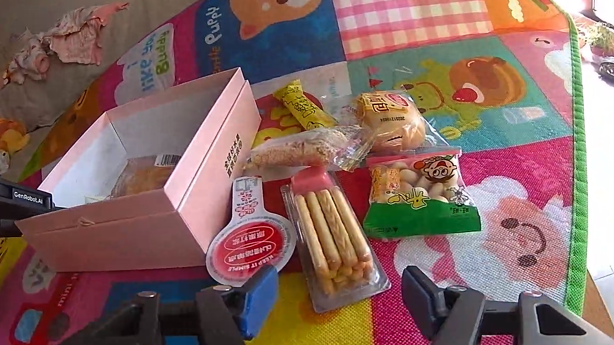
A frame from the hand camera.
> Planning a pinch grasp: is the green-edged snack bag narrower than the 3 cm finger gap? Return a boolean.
false
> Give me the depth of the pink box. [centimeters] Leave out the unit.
24.0
